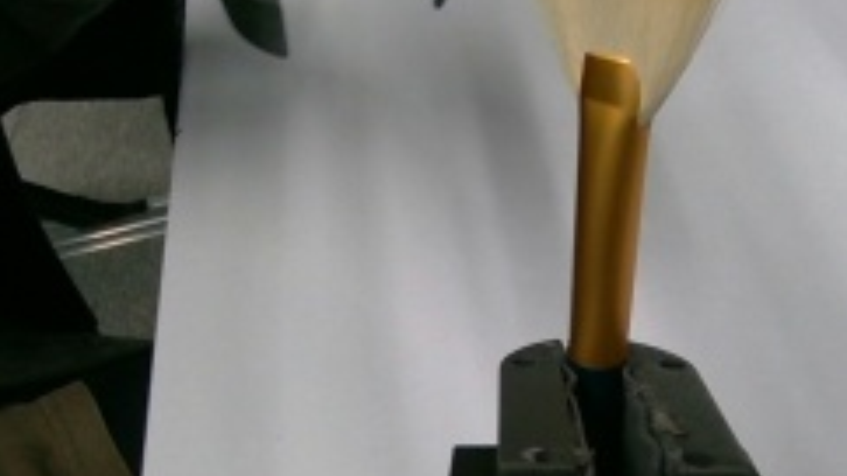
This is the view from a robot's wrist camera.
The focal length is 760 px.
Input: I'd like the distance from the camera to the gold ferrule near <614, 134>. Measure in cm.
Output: 8.3cm
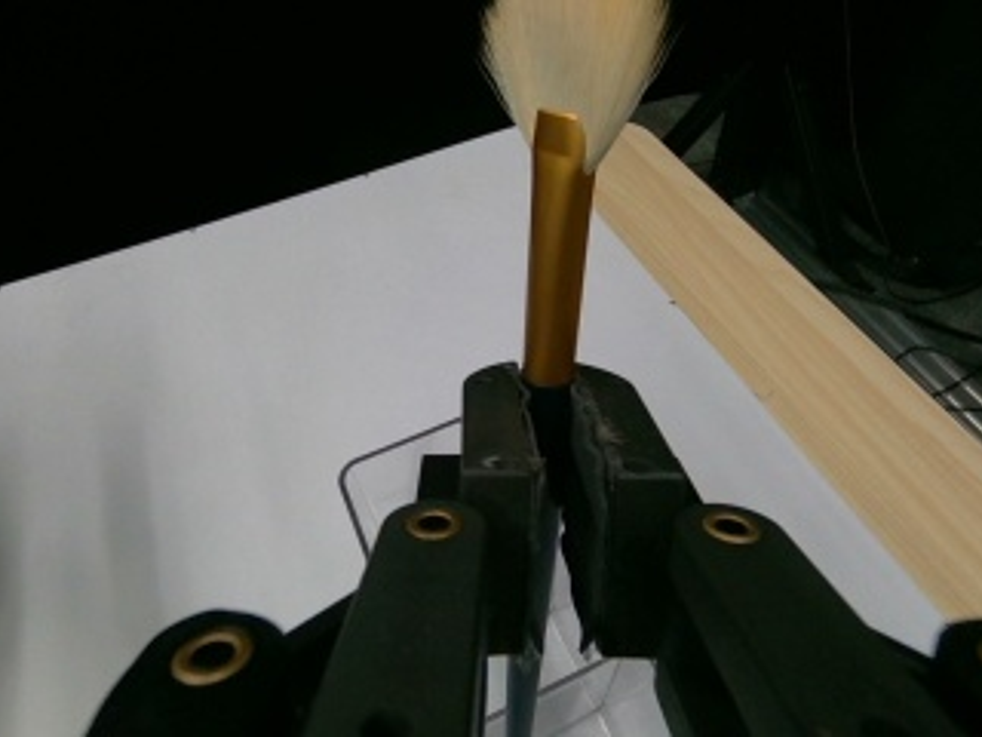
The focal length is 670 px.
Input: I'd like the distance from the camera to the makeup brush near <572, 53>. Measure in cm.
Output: 7.7cm
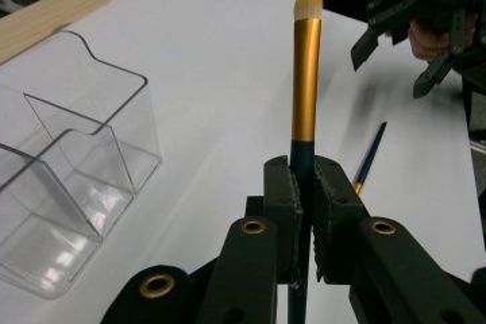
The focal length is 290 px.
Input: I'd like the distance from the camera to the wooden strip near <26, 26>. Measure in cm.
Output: 36.7cm
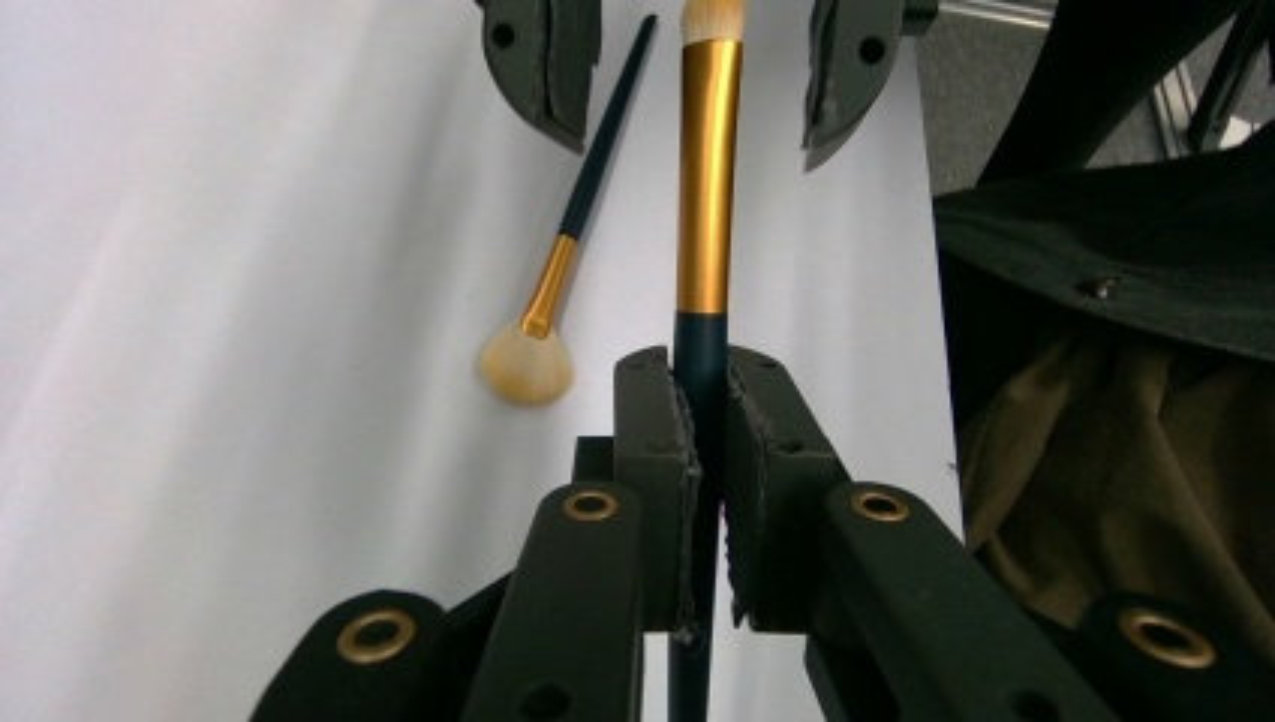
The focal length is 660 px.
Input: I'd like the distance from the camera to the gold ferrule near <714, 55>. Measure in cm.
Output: 8.9cm
